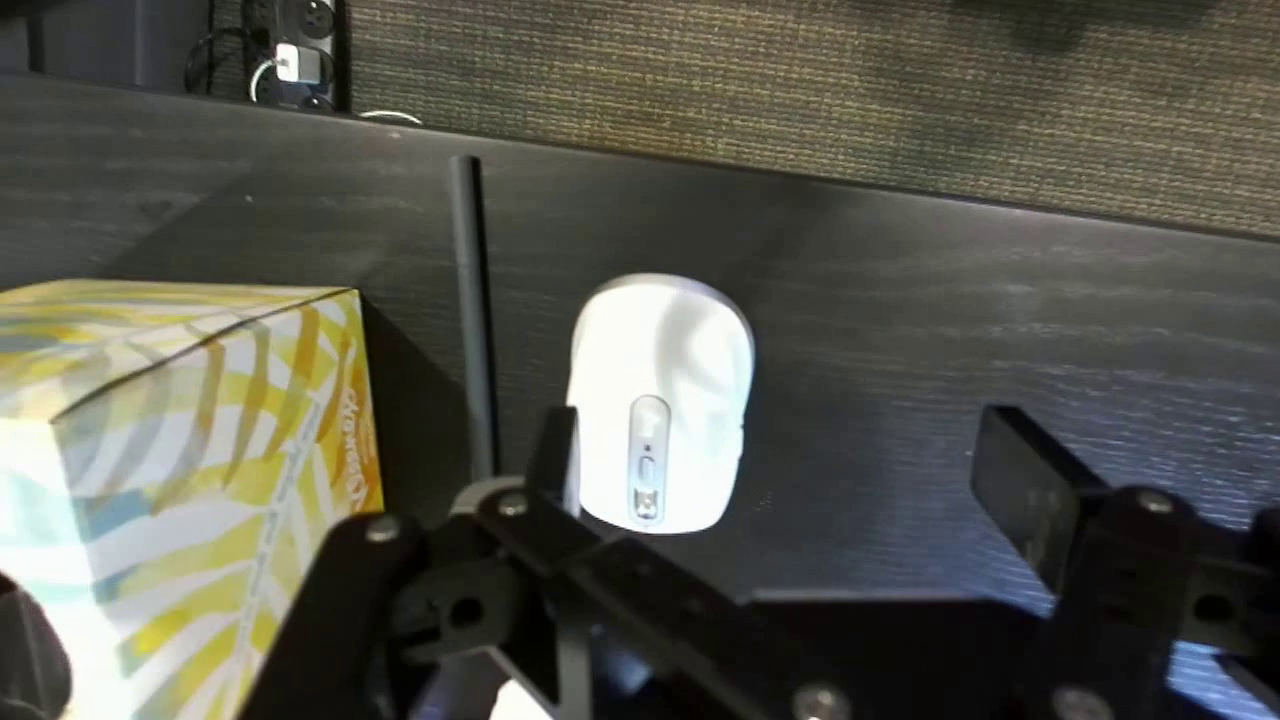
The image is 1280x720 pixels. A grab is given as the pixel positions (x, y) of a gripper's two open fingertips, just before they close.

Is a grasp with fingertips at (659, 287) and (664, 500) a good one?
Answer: No

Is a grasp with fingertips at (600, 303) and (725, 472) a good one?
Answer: No

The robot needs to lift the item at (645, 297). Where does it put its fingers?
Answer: [[551, 390], [776, 407]]

